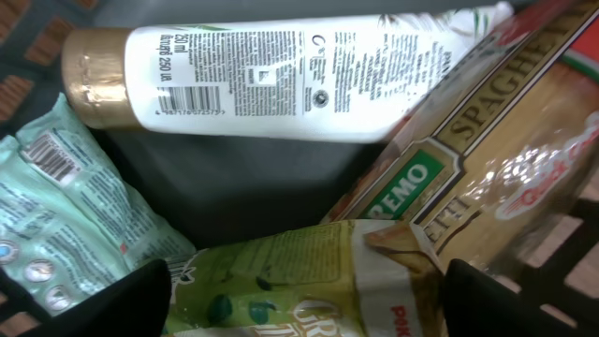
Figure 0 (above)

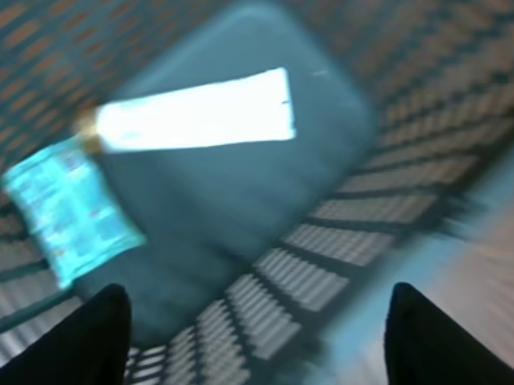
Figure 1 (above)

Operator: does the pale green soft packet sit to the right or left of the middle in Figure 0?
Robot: Left.
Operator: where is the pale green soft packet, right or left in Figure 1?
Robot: Left.
